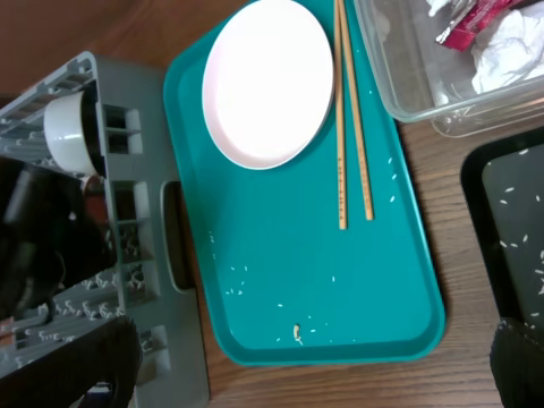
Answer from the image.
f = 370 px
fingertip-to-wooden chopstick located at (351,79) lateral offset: right by 3.6 cm
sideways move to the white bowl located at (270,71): left by 5.3 cm
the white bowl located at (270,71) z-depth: 42.0 cm
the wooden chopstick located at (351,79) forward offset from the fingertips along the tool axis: 31.6 cm
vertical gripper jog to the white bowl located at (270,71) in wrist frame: up by 3.3 cm
